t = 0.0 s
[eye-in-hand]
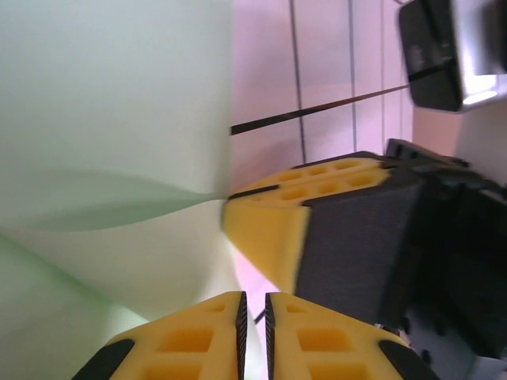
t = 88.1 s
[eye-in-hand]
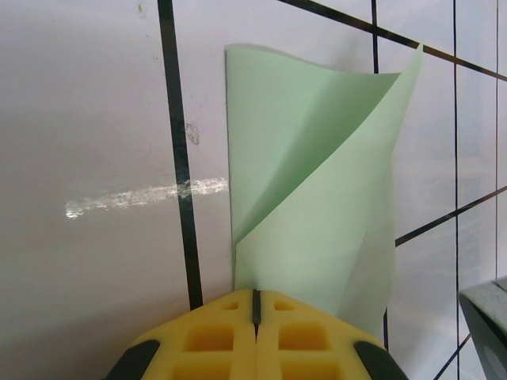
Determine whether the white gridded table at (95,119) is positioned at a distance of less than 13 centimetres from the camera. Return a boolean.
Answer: True
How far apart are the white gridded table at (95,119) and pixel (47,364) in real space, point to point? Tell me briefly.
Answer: I'd say 5.2 centimetres.
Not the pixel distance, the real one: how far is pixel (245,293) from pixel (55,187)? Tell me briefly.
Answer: 5.4 centimetres or so.
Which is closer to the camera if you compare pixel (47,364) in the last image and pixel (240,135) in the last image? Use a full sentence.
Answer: It looks like pixel (47,364) in the last image is nearer.
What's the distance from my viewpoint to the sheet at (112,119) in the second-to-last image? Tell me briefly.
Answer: It's 9.4 centimetres away.
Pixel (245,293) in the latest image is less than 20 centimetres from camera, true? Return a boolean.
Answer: True
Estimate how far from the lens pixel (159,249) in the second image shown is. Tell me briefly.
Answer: Its depth is about 7.8 centimetres.
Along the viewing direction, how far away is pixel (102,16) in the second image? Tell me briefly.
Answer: Estimated at 6.7 centimetres.
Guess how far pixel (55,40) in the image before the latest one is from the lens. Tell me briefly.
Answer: Estimated at 8.0 centimetres.
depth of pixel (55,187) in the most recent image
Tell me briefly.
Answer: 6.3 centimetres from the camera.
